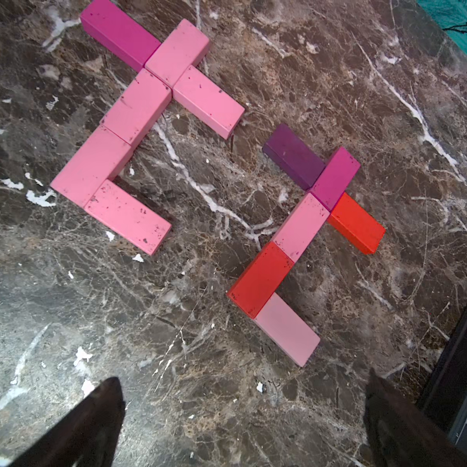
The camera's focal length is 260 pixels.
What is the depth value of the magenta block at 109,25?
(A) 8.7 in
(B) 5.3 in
(A) 8.7 in

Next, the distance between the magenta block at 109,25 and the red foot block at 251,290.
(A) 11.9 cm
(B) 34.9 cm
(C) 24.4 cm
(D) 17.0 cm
(C) 24.4 cm

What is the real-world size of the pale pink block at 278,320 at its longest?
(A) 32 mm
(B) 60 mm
(B) 60 mm

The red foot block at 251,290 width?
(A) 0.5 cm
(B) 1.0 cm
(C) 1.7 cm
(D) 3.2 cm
(D) 3.2 cm

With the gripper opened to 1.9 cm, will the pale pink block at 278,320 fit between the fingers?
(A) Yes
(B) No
(B) No

